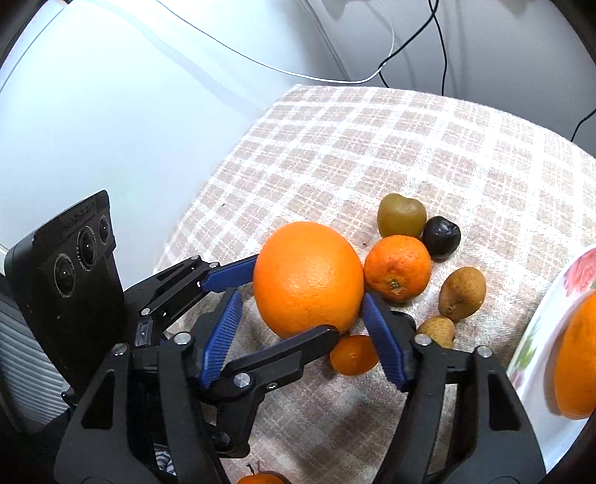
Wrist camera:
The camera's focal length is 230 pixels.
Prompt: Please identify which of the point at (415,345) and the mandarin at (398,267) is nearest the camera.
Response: the point at (415,345)

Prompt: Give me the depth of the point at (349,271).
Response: 11.1 cm

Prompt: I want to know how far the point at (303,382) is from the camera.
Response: 13.0 cm

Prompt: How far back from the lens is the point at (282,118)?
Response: 28.6 cm

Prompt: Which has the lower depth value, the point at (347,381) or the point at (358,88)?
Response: the point at (347,381)

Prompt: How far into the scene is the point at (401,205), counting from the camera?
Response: 12.6 cm

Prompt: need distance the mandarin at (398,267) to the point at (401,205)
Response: 4.1 cm

